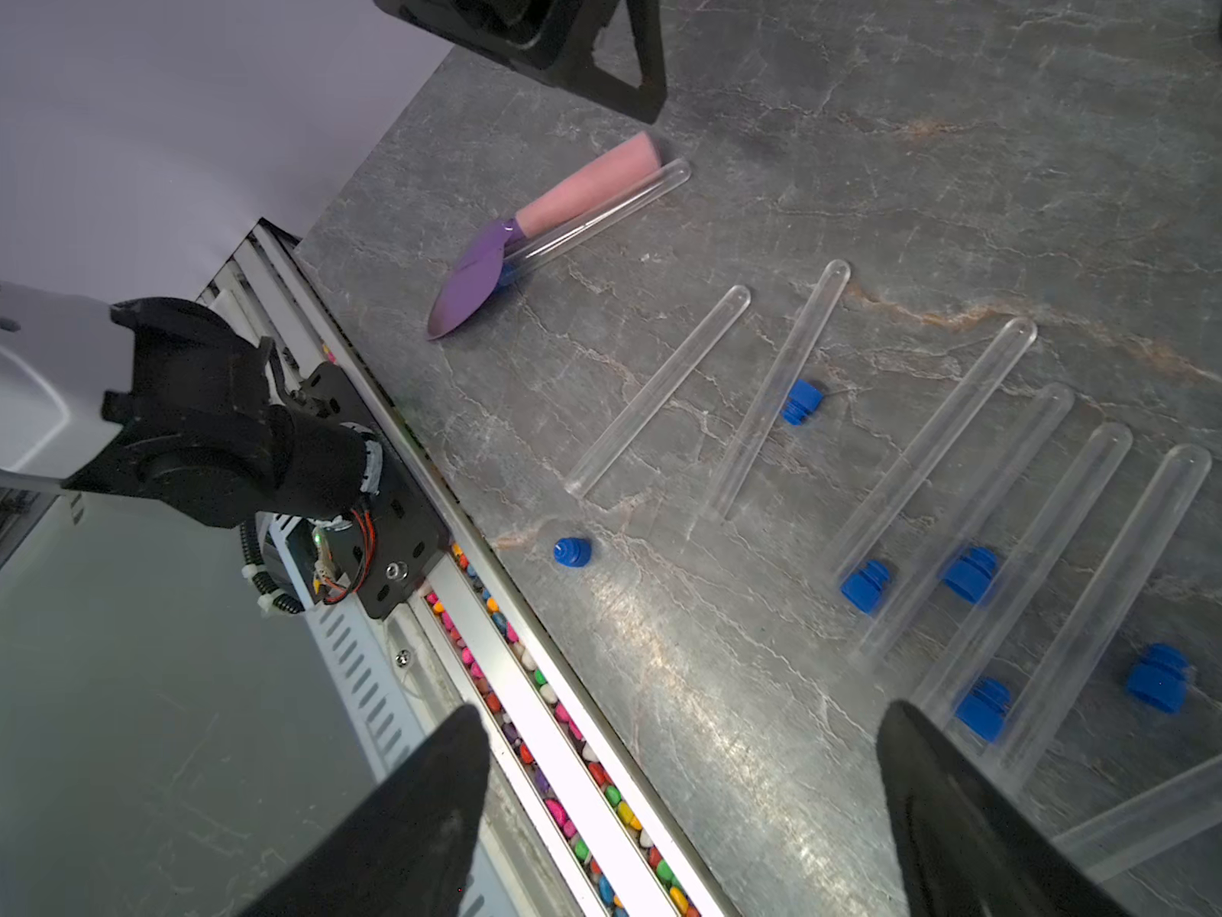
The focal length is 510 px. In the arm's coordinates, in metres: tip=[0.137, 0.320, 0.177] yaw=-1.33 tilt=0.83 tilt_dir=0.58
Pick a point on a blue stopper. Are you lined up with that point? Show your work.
Blue stopper: at (1157, 679)
Going straight down, the gripper lands at: (800, 669)
Gap right in the image ≈ 0.132 m
Gap up in the image ≈ 0.002 m
Image right, in the arm's axes = (cos(yaw), sin(yaw)) = (cos(-1.33), sin(-1.33)) = (0.238, -0.971)
Image up, in the arm's axes = (-sin(yaw), cos(yaw)) = (0.971, 0.238)
Move = gap right × image right + gap up × image up = 0.132 × (0.238, -0.971) + 0.002 × (0.971, 0.238) = (0.033, -0.128) m
Target = tip + move = (0.137, 0.320) + (0.033, -0.128) = (0.170, 0.192) m
Length of the move = √(0.033² + (-0.128)²) = 0.132 m
Lined up (within 0.02 m)? 0.132 ≥ 0.02, so no
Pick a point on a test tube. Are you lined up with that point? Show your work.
Test tube: at (627, 425)
Going straight down, the gripper lands at: (800, 669)
Gap right in the image ≈ -0.091 m
Gap up in the image ≈ 0.122 m
Image right, in the arm's axes = (cos(yaw), sin(yaw)) = (cos(-1.33), sin(-1.33)) = (0.238, -0.971)
Image up, in the arm's axes = (-sin(yaw), cos(yaw)) = (0.971, 0.238)
Move = gap right × image right + gap up × image up = -0.091 × (0.238, -0.971) + 0.122 × (0.971, 0.238) = (0.097, 0.117) m
Target = tip + move = (0.137, 0.320) + (0.097, 0.117) = (0.234, 0.437) m
Length of the move = √(0.097² + 0.117²) = 0.152 m
Lined up (within 0.02 m)? 0.152 ≥ 0.02, so no
